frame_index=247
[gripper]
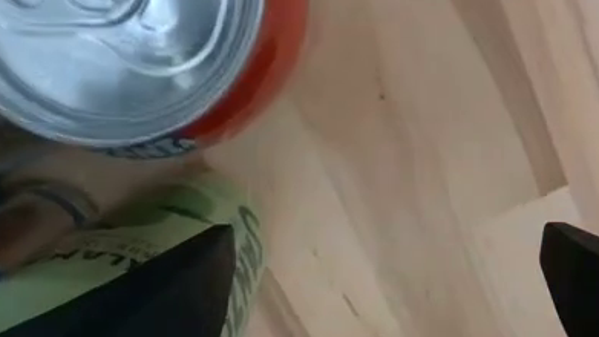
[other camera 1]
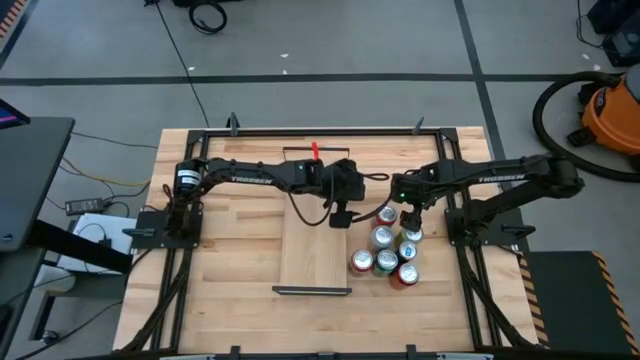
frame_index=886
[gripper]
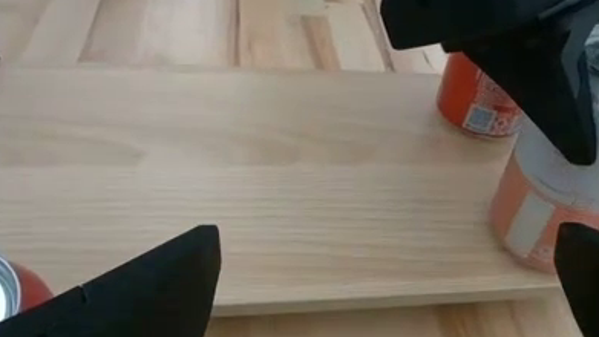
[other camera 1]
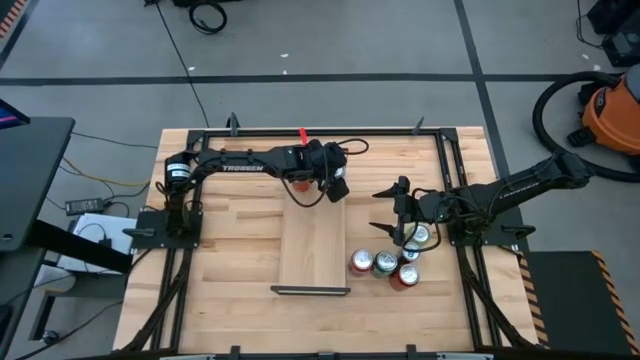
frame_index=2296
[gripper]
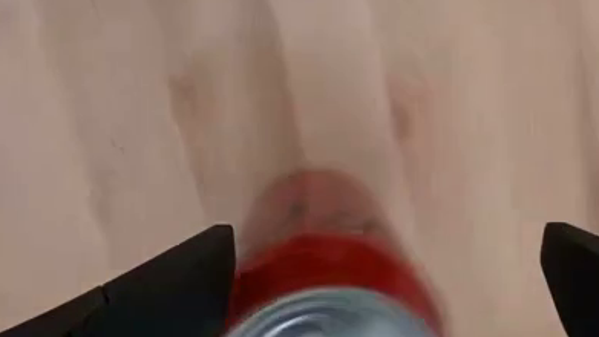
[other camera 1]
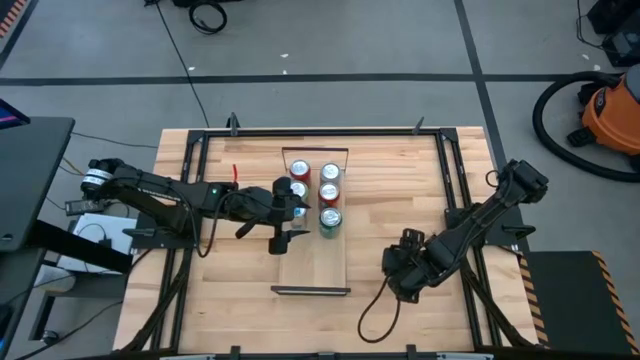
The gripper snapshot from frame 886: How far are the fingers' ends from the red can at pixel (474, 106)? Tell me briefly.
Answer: About 24.2 centimetres straight-line.
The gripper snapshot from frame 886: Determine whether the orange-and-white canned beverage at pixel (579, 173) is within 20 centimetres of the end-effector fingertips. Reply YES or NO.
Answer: YES
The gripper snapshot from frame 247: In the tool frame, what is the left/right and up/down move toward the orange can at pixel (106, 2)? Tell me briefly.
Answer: Jog 5.0 centimetres left and 5.1 centimetres up.
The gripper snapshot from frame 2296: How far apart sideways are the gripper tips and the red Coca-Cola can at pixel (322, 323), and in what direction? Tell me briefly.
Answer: About 1.6 centimetres left, I think.
